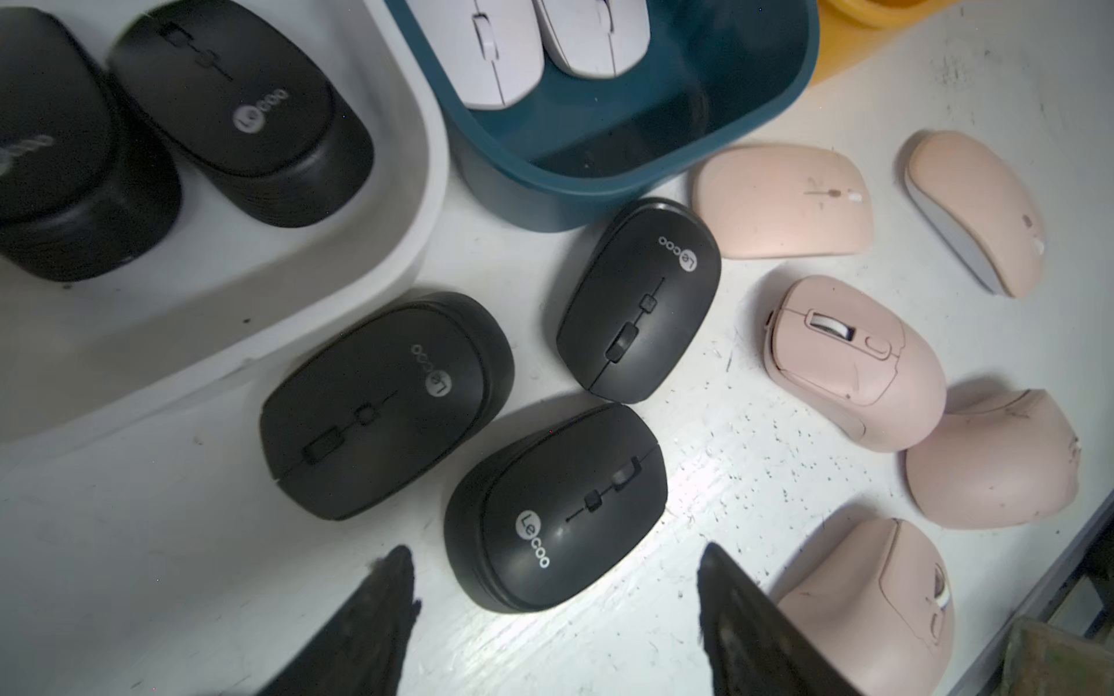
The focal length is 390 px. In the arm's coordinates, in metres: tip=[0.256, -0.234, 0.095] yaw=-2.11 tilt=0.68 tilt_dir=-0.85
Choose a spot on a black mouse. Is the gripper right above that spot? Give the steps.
Black mouse: at (542, 513)
Spot straight below the gripper: (520, 509)
Offset right in the picture: about 0.008 m
Offset up in the picture: about -0.001 m
Picture right, in the arm's axes = (cos(yaw), sin(yaw)) = (cos(-2.11), sin(-2.11)) = (-0.513, -0.858)
Picture up, in the arm's axes = (-sin(yaw), cos(yaw)) = (0.858, -0.513)
Move = offset right * picture right + offset up * picture up = 0.008 * (-0.513, -0.858) + (-0.001) * (0.858, -0.513) = (-0.005, -0.006) m
Goal = tip + move = (0.256, -0.234) + (-0.005, -0.006) = (0.251, -0.240) m
Length of the move = sqrt((-0.005)^2 + (-0.006)^2) = 0.008 m
Lined up (within 0.02 m)? 0.008 < 0.02, so yes
